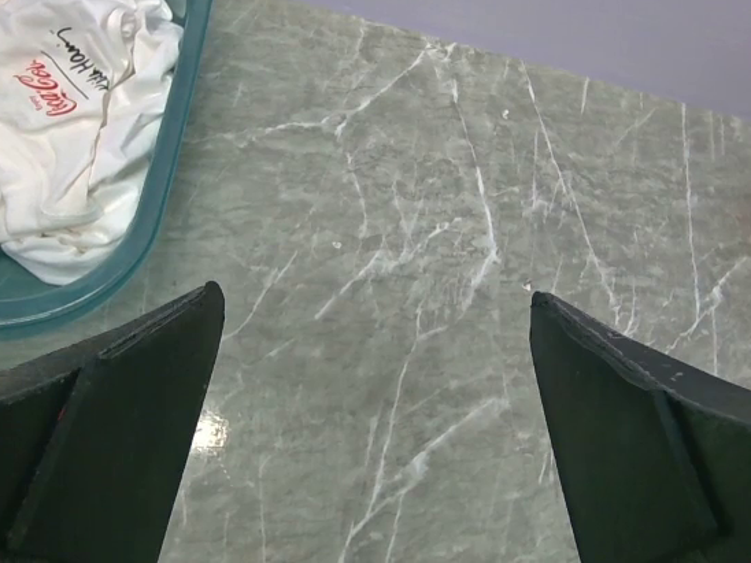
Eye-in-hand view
<question>How far is the fingertip position from the white cloth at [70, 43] (cm)?</question>
<answer>around 35.6 centimeters</answer>
